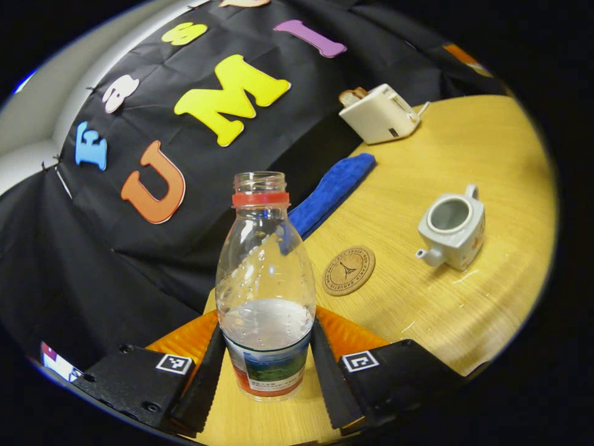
The z-distance from the camera to the surface at (327,155) is 581 mm.
From the look of it, the surface at (279,347) is 82 mm from the camera.
The surface at (296,108) sits deeper in the scene than the surface at (374,297), by 293 mm.
As the crow flies, the surface at (151,183) to the surface at (277,83) is 575 mm.
